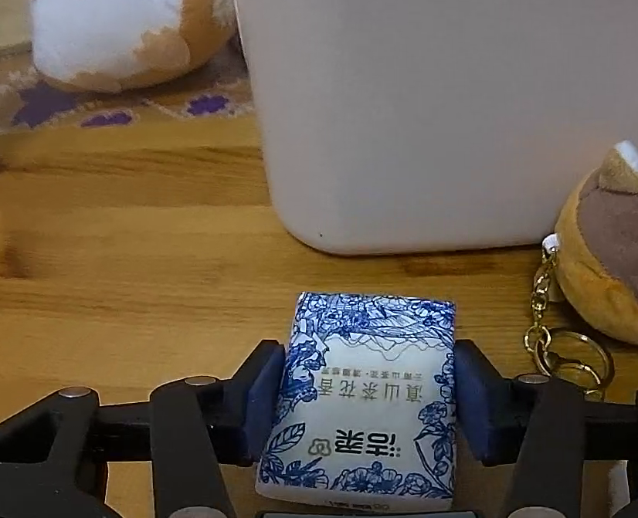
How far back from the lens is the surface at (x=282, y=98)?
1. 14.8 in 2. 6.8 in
2. 6.8 in
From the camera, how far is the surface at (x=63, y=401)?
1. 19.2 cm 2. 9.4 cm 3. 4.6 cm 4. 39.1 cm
2. 9.4 cm
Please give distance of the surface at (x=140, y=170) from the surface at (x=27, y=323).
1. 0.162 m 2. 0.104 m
2. 0.104 m
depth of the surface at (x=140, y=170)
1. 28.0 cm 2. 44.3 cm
1. 28.0 cm
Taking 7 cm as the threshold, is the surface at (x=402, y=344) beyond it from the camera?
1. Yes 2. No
1. Yes
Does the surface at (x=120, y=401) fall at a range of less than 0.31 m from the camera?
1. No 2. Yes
2. Yes
